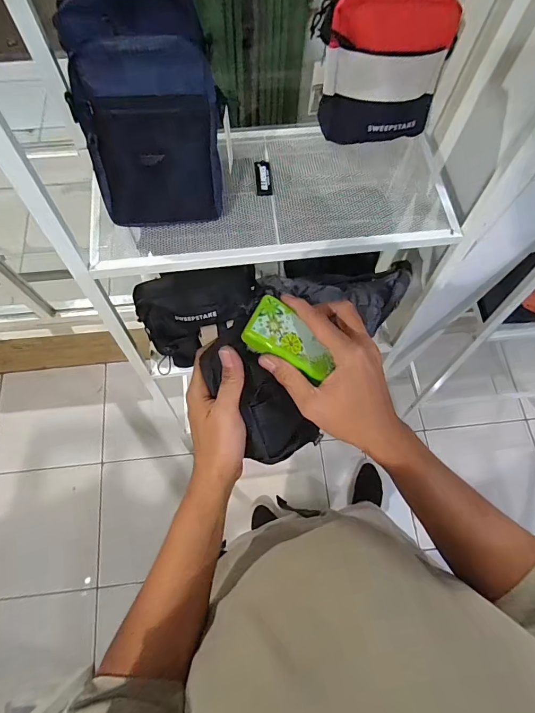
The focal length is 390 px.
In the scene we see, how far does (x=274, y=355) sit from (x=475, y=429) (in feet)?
4.500

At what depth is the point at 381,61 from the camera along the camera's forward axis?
52.3cm

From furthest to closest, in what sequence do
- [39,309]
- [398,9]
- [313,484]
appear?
[313,484], [39,309], [398,9]

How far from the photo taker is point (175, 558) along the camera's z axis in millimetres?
355

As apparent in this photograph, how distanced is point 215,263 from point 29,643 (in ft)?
4.627

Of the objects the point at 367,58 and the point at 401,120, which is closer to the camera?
the point at 367,58

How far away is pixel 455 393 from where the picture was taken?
1456 millimetres

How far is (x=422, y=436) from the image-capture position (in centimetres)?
149.2

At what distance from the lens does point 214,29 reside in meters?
0.864

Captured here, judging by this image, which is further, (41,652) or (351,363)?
(41,652)

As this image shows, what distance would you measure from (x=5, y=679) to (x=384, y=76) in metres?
1.792

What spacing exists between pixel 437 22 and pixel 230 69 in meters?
0.607

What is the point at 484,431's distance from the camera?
145.4cm

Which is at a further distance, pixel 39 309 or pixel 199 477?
pixel 39 309

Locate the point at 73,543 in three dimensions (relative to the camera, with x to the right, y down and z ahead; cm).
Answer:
(-66.6, 64.2, 133.2)

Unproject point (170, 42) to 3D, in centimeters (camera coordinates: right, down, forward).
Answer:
(-10.5, -33.9, 42.2)

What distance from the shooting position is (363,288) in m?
0.791

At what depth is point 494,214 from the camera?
0.559 meters

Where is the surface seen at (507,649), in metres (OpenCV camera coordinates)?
(0.141, 0.172, 0.230)

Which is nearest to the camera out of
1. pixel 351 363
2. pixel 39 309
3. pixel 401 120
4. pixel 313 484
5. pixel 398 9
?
pixel 351 363

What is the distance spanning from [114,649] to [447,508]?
322mm

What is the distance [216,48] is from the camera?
90.3 centimetres

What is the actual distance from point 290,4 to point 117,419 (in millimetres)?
1327
